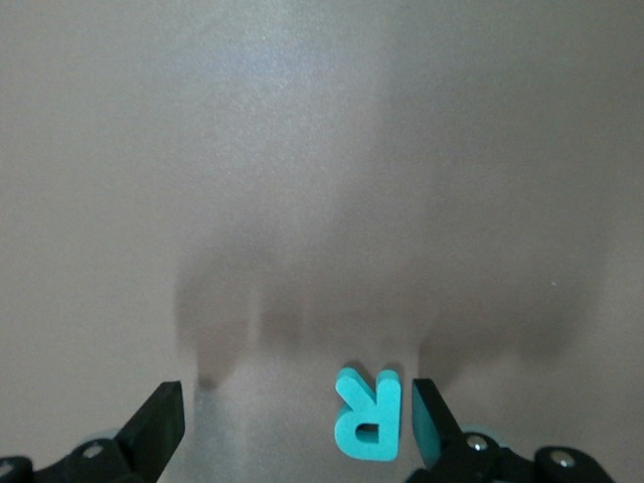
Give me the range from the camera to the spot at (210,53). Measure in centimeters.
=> 15.2
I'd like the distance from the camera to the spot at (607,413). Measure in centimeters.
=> 15.4
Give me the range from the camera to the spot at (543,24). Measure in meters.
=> 0.143
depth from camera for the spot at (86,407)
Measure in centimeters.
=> 16.9
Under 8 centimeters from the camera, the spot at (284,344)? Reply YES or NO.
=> NO
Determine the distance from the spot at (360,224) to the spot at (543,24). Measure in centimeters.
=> 10.0
